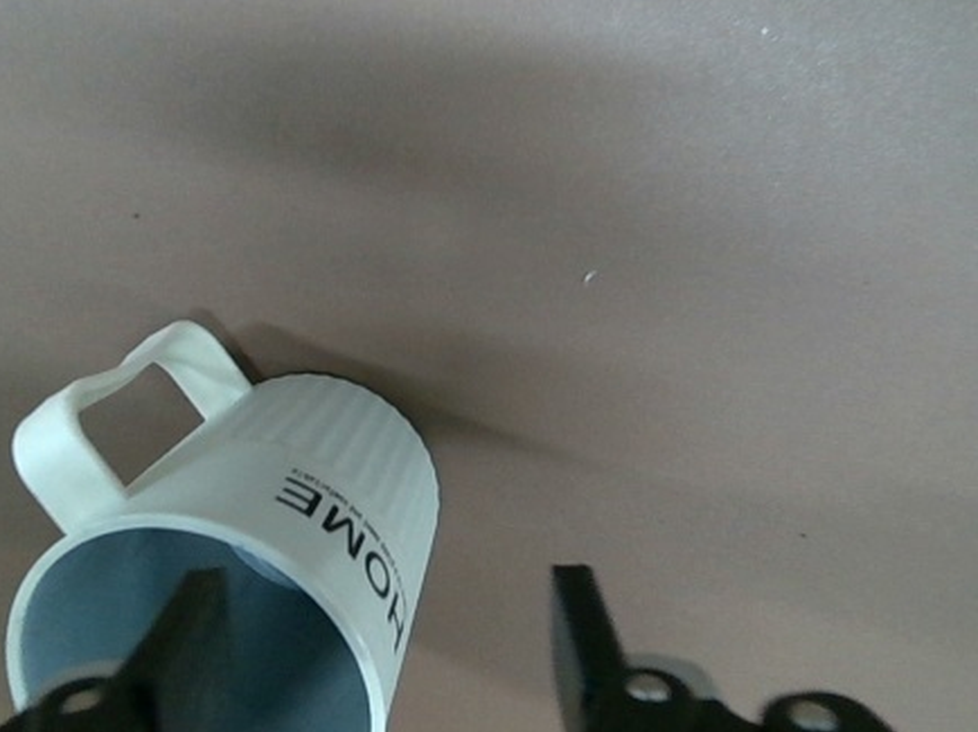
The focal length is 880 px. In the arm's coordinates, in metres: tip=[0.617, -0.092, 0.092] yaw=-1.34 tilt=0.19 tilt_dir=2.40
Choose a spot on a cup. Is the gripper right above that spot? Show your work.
Cup: pixel (298, 489)
Going straight down, the gripper lands at: (458, 417)
Gap right in the image ≈ -0.027 m
Gap up in the image ≈ 0.006 m (as if seen from straight overhead; perspective puts the point's pixel below the landing spot)
Image right, in the arm's axes = (cos(yaw), sin(yaw)) = (cos(-1.34), sin(-1.34)) = (0.229, -0.973)
Image up, in the arm's axes = (-sin(yaw), cos(yaw)) = (0.973, 0.229)
Move = gap right * image right + gap up * image up = -0.027 * (0.229, -0.973) + 0.006 * (0.973, 0.229) = (0.000, 0.028) m
Target = tip + move = (0.617, -0.092) + (0.000, 0.028) = (0.617, -0.064) m
Distance to move = sqrt(0.000^2 + 0.028^2) = 0.028 m
Lined up (within 0.02 m)? 0.028 >= 0.02, so no
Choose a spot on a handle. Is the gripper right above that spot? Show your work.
Handle: pixel (64, 471)
Going straight down, the gripper lands at: (458, 417)
Gap right in the image ≈ -0.075 m
Gap up in the image ≈ 0.014 m (as if seen from straight overhead; perspective puts the point's pixel below the landing spot)
Image right, in the arm's axes = (cos(yaw), sin(yaw)) = (cos(-1.34), sin(-1.34)) = (0.229, -0.973)
Image up, in the arm's axes = (-sin(yaw), cos(yaw)) = (0.973, 0.229)
Move = gap right * image right + gap up * image up = -0.075 * (0.229, -0.973) + 0.014 * (0.973, 0.229) = (-0.004, 0.076) m
Target = tip + move = (0.617, -0.092) + (-0.004, 0.076) = (0.613, -0.016) m
Distance to move = sqrt((-0.004)^2 + 0.076^2) = 0.076 m
Lined up (within 0.02 m)? 0.076 >= 0.02, so no
